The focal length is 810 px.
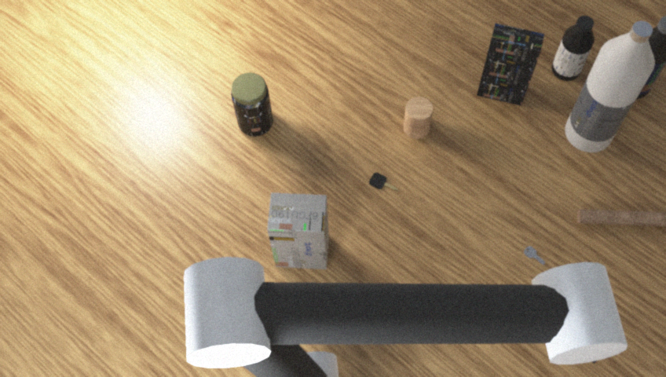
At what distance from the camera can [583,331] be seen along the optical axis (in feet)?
2.828

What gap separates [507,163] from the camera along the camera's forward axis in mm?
1493

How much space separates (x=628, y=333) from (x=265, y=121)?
0.728 metres

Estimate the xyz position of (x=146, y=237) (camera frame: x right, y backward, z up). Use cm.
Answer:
(-33.1, -143.9, -8.7)

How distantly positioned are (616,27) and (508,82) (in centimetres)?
30.6

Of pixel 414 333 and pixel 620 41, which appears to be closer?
pixel 414 333

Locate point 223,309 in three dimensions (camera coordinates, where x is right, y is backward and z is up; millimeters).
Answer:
(-108, -803, -120)

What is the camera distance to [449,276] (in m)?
1.398

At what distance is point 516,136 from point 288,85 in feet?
1.461

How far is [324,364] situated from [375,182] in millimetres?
405

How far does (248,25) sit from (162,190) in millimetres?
396

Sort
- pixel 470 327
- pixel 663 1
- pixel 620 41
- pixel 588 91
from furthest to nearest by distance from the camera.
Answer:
1. pixel 663 1
2. pixel 588 91
3. pixel 620 41
4. pixel 470 327

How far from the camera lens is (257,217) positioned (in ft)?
4.766

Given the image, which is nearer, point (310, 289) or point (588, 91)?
point (310, 289)

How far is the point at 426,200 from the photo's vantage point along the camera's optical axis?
146.2 cm

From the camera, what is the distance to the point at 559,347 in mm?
873

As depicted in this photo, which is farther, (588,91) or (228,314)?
(588,91)

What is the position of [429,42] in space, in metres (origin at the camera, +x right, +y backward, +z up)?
(0.192, -1.618, 0.292)

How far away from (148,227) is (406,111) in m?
0.506

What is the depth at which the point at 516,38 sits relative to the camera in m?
1.402

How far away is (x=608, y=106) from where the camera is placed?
1.362m

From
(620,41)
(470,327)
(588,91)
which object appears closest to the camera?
(470,327)

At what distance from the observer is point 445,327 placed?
85.4 centimetres
